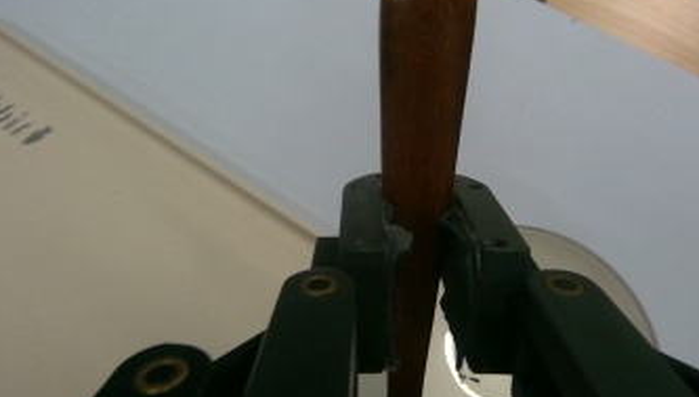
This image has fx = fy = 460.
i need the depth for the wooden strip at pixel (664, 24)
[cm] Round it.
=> 34 centimetres.
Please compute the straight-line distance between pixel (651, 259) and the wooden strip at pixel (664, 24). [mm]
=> 196 millimetres.
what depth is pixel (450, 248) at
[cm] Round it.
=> 9 centimetres.
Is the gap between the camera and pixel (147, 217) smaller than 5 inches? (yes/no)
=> No.
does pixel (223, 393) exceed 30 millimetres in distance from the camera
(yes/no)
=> Yes.
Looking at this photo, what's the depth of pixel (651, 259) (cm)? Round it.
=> 27 centimetres.
